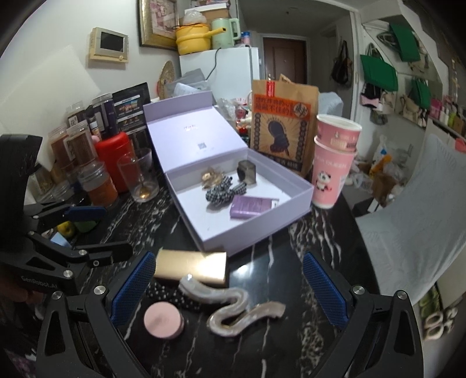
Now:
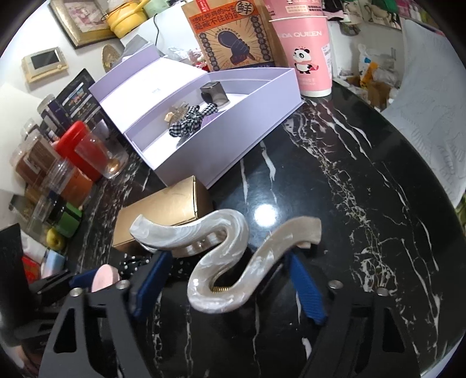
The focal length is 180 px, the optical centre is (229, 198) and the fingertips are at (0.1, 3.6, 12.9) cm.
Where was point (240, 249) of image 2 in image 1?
[241, 309]
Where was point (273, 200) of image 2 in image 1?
[266, 281]
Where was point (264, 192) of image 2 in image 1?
[261, 274]
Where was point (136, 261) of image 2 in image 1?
[165, 291]
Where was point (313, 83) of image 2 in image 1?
[323, 198]
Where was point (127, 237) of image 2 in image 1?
[165, 275]
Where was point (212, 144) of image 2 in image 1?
[241, 234]
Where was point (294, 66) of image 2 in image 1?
[315, 182]
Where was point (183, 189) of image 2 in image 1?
[216, 260]
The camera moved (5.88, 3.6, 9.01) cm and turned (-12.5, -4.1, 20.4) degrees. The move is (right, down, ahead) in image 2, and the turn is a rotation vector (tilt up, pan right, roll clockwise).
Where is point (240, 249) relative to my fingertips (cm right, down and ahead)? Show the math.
Same point in image 1: (241, 309)
Lens distortion: too large to triangulate
Depth by eye ≈ 9.9 cm
Right of the camera = (x − centre x) × depth / focal length = (240 − 229) × 9.9 / 180 = 0.6 cm
Down from the camera = (y − centre y) × depth / focal length = (249 − 198) × 9.9 / 180 = 2.8 cm
Offset = (right, down, depth) − fingertips = (0.6, 2.8, 9.9) − (0.1, 3.6, 12.9) = (0.5, -0.8, -3.0) cm
Is that point where the fingertips would close? maybe
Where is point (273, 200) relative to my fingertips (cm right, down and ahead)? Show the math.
Same point in image 1: (266, 281)
Lens distortion: too large to triangulate
Depth by eye ≈ 15.3 cm
Right of the camera = (x − centre x) × depth / focal length = (273 − 229) × 15.3 / 180 = 3.7 cm
Down from the camera = (y − centre y) × depth / focal length = (200 − 198) × 15.3 / 180 = 0.2 cm
Offset = (right, down, depth) − fingertips = (3.7, 0.2, 15.3) − (0.1, 3.6, 12.9) = (3.6, -3.4, 2.4) cm
Is that point where the fingertips would close? no
